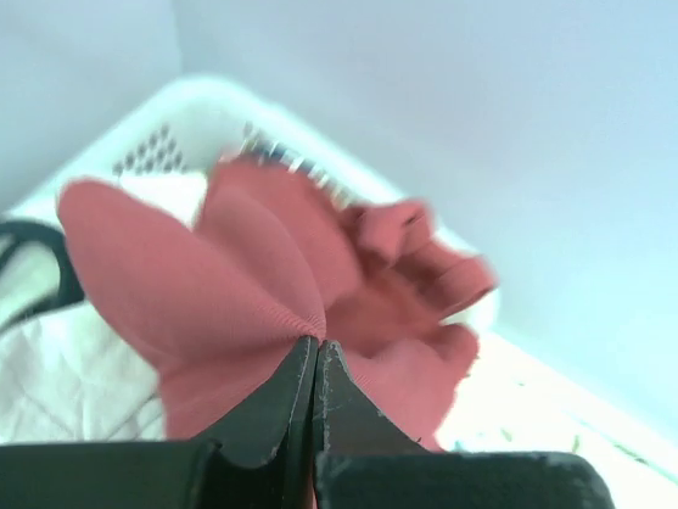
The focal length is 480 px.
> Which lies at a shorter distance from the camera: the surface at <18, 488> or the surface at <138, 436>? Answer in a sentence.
Of the surface at <18, 488> and the surface at <138, 436>, the camera is closer to the surface at <18, 488>.
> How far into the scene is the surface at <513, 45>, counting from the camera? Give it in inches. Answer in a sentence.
From the lens, the surface at <513, 45> is about 8.0 inches away.
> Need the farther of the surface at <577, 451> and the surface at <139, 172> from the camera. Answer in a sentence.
Ranking the surface at <577, 451> and the surface at <139, 172> by depth, the farther comes out as the surface at <577, 451>.
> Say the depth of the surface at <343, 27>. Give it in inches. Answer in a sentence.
The z-distance from the camera to the surface at <343, 27> is 9.8 inches.
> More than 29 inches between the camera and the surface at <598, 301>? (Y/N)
N
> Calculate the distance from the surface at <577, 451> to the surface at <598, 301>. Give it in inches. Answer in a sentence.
Taking depth into account, the surface at <577, 451> and the surface at <598, 301> are 6.0 inches apart.
